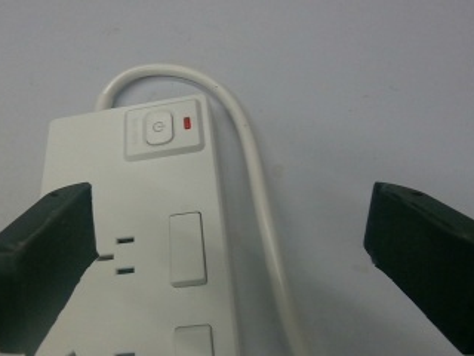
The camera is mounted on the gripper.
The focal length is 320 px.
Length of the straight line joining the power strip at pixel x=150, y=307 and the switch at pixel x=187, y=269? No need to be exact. 0.02 m
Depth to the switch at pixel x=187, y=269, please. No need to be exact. 0.13 m
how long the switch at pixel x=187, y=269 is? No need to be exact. 0.03 m
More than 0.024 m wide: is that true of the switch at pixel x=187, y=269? No
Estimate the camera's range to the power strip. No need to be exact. 0.12 m
